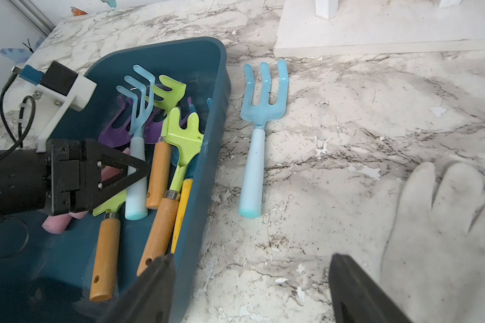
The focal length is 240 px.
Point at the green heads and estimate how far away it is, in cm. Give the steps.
Location: (176, 95)
Opposite edges: (154, 85), (179, 101)
Apparent span = √((179 − 154)² + (101 − 85)²) = 30 px
True span ≈ 4.6 cm
Depth = focal length × true span / apparent span = 240 × 4.6 / 30 = 36.8 cm
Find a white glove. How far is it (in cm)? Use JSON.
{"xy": [477, 248], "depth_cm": 20.2}
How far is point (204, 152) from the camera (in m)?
0.25
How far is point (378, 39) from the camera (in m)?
0.34
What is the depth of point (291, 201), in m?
0.27
